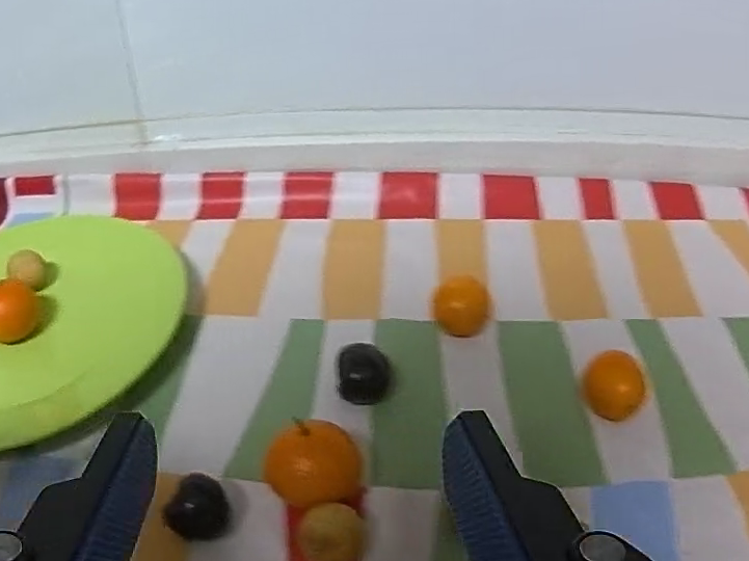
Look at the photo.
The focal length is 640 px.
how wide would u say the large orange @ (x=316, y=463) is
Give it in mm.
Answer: Close to 40 mm.
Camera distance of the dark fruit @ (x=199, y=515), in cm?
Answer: Its depth is about 24.0 cm.
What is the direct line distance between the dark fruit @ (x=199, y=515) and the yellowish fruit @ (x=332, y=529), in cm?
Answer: roughly 5.5 cm
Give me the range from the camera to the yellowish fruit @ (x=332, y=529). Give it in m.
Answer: Estimated at 0.226 m.
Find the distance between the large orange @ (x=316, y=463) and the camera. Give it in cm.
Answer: I'd estimate 24.4 cm.
